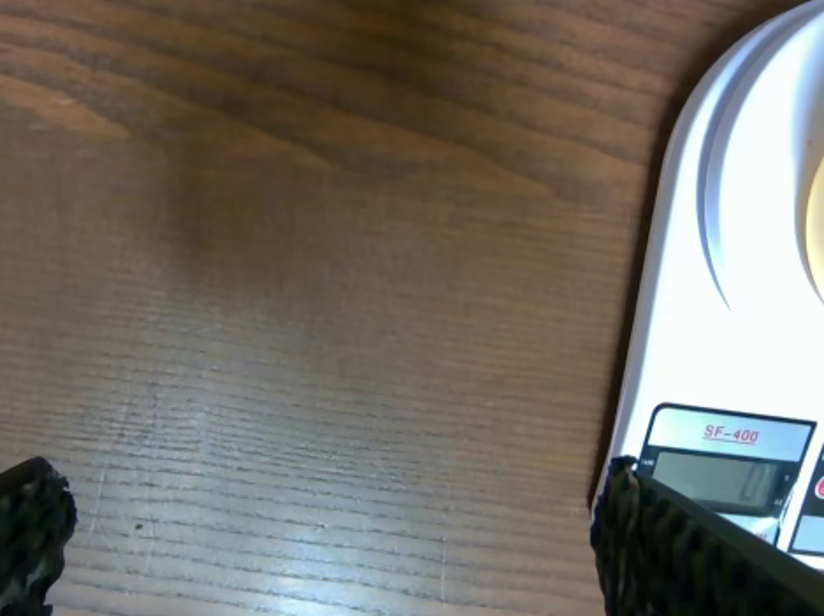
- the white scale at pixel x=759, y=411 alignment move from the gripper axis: Right 15.9 cm, down 5.9 cm.
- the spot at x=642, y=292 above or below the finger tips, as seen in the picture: Above.
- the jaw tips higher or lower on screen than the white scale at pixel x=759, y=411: Lower.
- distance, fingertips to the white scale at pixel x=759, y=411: 19.8 cm.
